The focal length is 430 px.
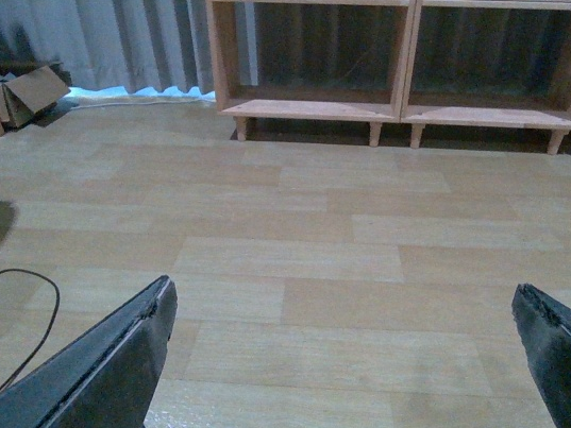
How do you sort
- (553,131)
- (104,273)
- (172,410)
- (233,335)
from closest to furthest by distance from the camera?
(172,410) < (233,335) < (104,273) < (553,131)

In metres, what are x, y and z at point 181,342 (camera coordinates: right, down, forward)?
(-0.177, 0.220, 0.736)

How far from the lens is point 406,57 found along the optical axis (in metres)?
1.266

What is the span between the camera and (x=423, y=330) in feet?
2.468

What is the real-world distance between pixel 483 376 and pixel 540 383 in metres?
0.677

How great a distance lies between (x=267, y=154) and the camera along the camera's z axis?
1.385m

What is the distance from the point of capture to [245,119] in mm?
1453

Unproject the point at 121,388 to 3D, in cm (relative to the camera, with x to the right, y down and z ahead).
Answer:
(-3.0, 3.2, 8.0)

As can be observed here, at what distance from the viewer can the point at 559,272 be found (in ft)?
2.848

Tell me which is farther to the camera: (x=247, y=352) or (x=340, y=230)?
(x=340, y=230)

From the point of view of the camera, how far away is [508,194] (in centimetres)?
114.6

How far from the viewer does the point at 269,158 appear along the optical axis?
135.3 cm

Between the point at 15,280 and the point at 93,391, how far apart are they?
0.952m

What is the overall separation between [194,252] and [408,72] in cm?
86.2

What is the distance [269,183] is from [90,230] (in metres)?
0.473

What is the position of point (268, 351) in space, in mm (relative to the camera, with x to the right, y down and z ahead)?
(-28, 231, 721)

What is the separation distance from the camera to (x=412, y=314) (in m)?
0.779

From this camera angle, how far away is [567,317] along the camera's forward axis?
0.083m

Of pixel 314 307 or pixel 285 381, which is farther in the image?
pixel 314 307

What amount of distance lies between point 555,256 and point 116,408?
41.21 inches

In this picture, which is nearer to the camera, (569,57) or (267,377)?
(267,377)

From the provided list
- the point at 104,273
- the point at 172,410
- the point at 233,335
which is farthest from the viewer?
the point at 104,273

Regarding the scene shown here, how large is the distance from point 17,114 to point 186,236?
102.9 centimetres
